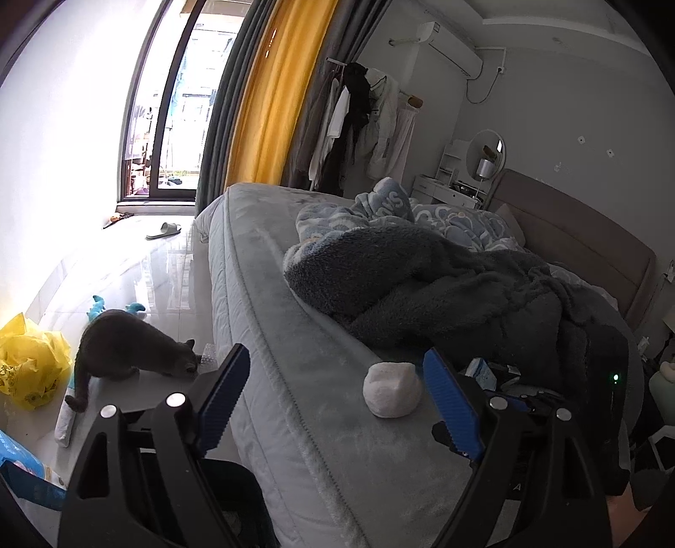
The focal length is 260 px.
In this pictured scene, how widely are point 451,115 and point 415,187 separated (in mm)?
946

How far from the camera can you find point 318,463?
0.193 m

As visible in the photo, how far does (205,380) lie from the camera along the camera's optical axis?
0.084 m

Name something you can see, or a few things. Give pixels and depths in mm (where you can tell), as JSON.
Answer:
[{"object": "grey bed", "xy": [304, 337], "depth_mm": 338}, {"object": "blue toy", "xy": [135, 310]}, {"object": "grey cat", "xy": [131, 348], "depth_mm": 527}]

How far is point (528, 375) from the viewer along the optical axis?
1.101 feet

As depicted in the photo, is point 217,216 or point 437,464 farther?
point 217,216

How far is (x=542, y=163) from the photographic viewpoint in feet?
4.918

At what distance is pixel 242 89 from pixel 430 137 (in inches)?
71.30

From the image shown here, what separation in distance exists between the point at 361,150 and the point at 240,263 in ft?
5.763

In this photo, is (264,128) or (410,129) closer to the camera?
(264,128)

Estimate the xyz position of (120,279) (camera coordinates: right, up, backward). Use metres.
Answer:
(-1.010, -0.002, -0.906)

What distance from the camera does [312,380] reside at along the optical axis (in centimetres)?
28.0

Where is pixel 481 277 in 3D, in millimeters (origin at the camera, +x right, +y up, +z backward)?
(244, 3, -387)

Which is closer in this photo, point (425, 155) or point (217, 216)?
point (217, 216)

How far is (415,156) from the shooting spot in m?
2.262

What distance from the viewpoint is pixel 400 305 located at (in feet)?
1.017

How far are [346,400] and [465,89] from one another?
3.147 metres

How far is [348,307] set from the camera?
34.1 centimetres
